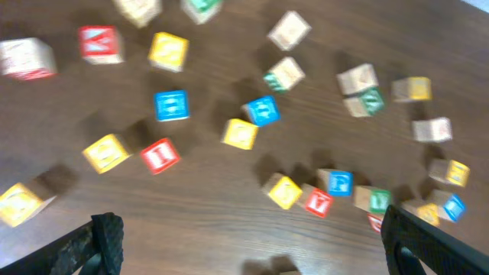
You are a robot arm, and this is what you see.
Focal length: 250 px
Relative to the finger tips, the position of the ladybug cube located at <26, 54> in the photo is higher.
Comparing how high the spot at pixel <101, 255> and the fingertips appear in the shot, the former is lower.
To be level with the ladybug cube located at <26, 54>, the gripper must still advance 18.0 centimetres.
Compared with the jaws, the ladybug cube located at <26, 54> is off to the left.
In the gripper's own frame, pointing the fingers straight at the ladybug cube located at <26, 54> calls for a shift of 21.3 centimetres left and 4.0 centimetres up.
